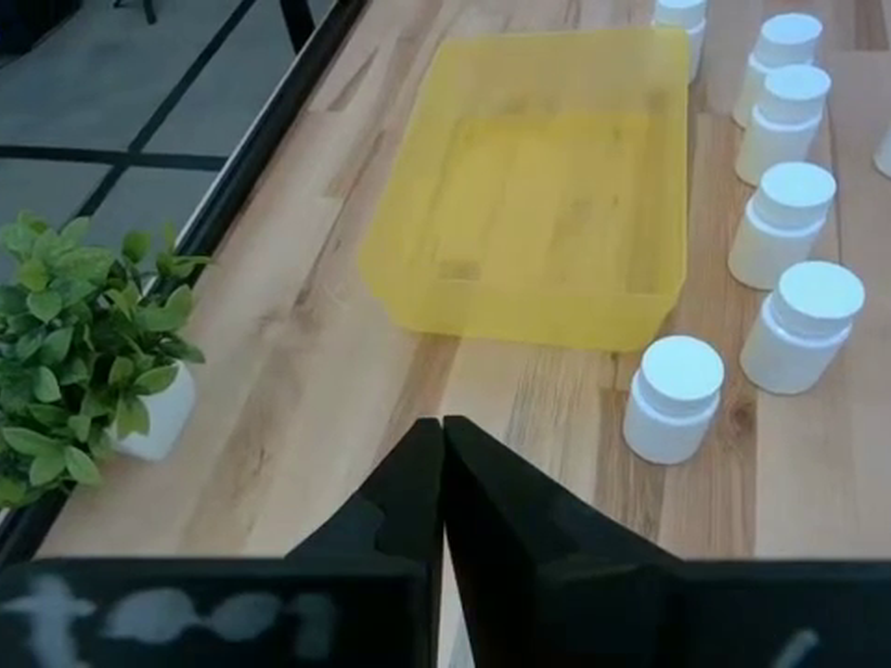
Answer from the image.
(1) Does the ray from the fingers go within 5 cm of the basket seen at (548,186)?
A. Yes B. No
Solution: B
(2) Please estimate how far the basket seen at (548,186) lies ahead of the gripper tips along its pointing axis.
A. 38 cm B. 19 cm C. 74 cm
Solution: A
